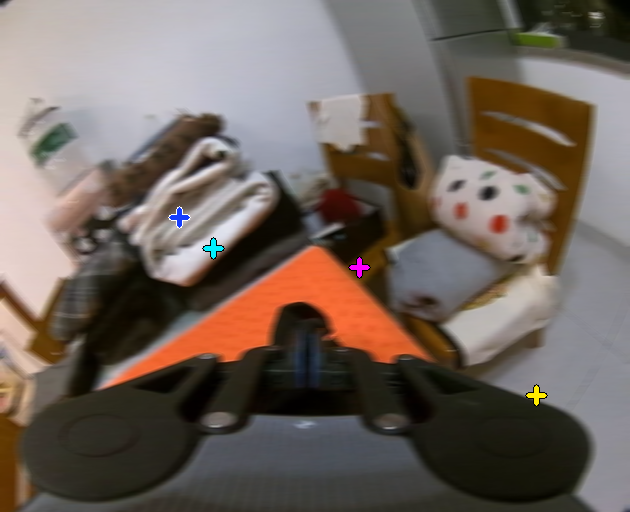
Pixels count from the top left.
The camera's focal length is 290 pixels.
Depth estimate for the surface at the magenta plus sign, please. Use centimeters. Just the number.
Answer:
94.5
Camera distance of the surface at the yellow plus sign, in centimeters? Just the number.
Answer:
70.0
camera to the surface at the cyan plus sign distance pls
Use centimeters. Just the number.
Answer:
44.4
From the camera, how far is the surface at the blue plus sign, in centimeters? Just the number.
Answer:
45.0
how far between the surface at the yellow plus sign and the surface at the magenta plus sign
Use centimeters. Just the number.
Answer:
80.7
